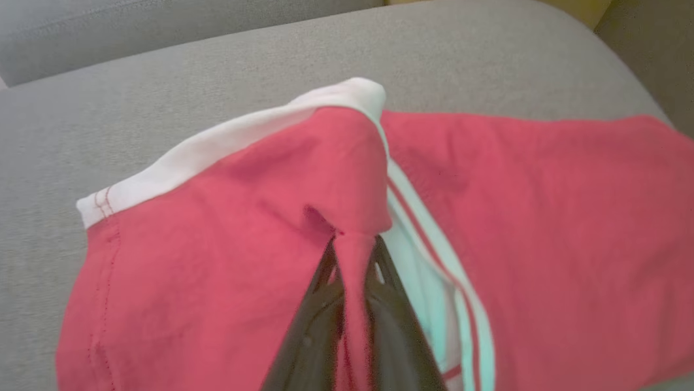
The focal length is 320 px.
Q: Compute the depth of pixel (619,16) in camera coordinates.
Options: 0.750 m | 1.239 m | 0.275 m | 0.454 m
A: 0.454 m
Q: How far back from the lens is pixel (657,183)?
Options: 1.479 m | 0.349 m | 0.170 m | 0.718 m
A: 0.170 m
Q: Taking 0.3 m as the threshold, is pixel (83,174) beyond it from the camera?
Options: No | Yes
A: No
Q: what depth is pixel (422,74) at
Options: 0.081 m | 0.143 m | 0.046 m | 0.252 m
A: 0.252 m
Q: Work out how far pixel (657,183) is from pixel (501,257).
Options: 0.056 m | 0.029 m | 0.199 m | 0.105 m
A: 0.105 m
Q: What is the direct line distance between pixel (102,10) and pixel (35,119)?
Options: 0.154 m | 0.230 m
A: 0.230 m
